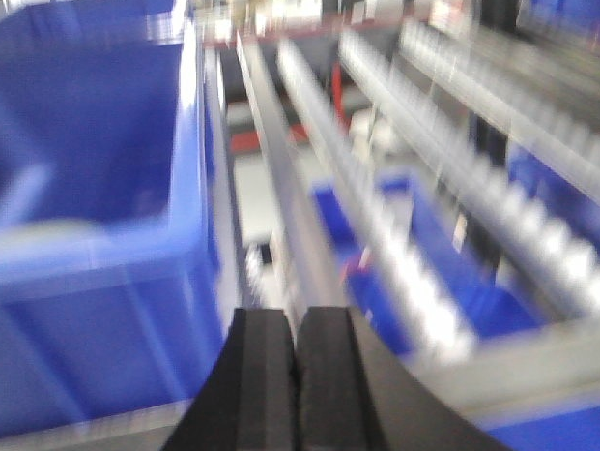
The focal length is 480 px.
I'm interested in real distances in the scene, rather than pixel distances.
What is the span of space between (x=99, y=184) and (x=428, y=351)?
0.457 m

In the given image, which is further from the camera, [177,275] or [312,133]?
[312,133]

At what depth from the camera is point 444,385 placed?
1.145ft

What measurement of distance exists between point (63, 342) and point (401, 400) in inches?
9.83

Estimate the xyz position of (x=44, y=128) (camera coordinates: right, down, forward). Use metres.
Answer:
(-0.341, -0.130, 0.641)

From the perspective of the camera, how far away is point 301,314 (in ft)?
1.407

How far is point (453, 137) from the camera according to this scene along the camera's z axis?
2.154ft

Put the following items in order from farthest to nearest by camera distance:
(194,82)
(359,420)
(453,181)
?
(453,181), (194,82), (359,420)

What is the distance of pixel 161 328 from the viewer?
0.282 m

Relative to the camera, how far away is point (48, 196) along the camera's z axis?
0.597m

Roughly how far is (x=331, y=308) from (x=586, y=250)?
0.423 metres

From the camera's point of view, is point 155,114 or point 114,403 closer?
point 114,403

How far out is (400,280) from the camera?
0.442 metres

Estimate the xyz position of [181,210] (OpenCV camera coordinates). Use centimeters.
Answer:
(-6.0, -0.8, 24.2)

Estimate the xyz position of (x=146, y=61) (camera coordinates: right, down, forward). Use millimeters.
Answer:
(-195, -208, 605)

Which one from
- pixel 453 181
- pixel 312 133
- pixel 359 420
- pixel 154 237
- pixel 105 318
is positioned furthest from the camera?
pixel 312 133

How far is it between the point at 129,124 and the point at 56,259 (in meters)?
0.466

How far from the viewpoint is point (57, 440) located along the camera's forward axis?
0.315 m

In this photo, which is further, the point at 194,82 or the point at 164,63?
the point at 164,63

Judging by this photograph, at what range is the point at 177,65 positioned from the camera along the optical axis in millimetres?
610

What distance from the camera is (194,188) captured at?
0.257 metres

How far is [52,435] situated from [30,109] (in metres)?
0.459
